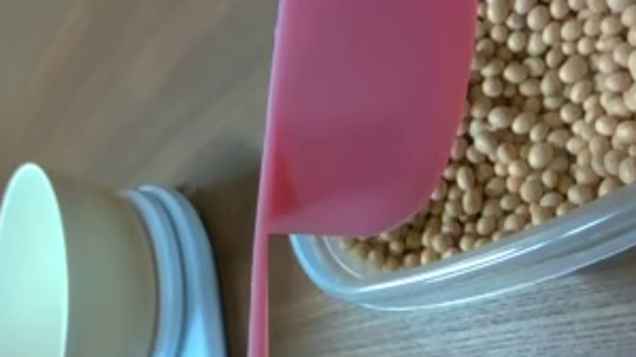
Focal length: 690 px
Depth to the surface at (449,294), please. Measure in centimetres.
I'd estimate 19.9 centimetres.
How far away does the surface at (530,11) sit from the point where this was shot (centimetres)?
21.8 centimetres, roughly.
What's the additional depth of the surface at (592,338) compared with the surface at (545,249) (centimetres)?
The surface at (592,338) is 6.2 centimetres farther back.
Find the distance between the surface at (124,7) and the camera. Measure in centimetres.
Looks like 58.8 centimetres.
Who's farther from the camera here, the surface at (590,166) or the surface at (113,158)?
It would be the surface at (113,158).
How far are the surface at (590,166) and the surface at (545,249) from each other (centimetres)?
3.6 centimetres or so.
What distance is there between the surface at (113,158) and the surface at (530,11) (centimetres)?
Around 43.5 centimetres, point to point.
